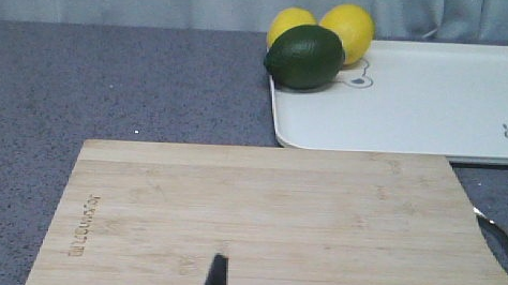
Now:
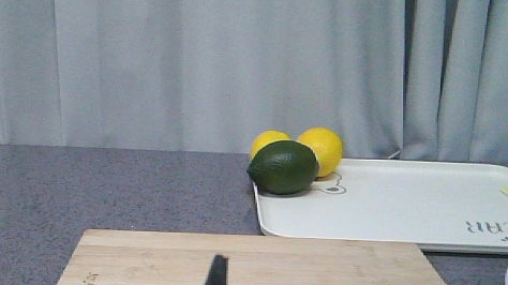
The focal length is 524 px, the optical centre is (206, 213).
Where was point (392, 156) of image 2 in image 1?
[428, 35]
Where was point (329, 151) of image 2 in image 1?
[357, 35]
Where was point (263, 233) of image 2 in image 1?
[278, 142]
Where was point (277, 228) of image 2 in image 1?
[293, 138]
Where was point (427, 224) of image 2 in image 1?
[458, 128]
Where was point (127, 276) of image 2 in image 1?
[130, 200]
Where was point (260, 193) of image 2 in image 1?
[277, 88]
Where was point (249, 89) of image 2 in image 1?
out of view
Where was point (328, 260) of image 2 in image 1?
[348, 179]
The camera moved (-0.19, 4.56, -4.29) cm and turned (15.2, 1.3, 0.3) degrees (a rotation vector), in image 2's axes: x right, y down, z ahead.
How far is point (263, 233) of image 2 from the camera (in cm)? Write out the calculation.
Same point in image 1: (278, 142)
Lens distortion: small
Corrected for the turn = (278, 142) rotated by (-15.2, -1.3, -0.3) degrees = (266, 281)
Parallax in y = 281 − 233 = 48 px
Pixels from centre = 281 − 213 = 68 px
Depth = (focal length × move down − pixels from centre × move ahead) ÷ parallax = (524 × 4.56 − 68 × (-4.29)) ÷ 48 = (2389.44 − (-291.72)) ÷ 48 = 2681.16 ÷ 48 = 55.9 cm
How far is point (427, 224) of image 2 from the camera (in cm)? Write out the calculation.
Same point in image 1: (458, 128)
Lens distortion: small
Corrected for the turn = (458, 128) rotated by (-15.2, -1.3, -0.3) degrees = (442, 267)
Parallax in y = 267 − 224 = 43 px
Pixels from centre = 267 − 213 = 54 px
Depth = (focal length × move down − pixels from centre × move ahead) ÷ parallax = (524 × 4.56 − 54 × (-4.29)) ÷ 43 = (2389.44 − (-231.66)) ÷ 43 = 2621.1 ÷ 43 = 61.0 cm
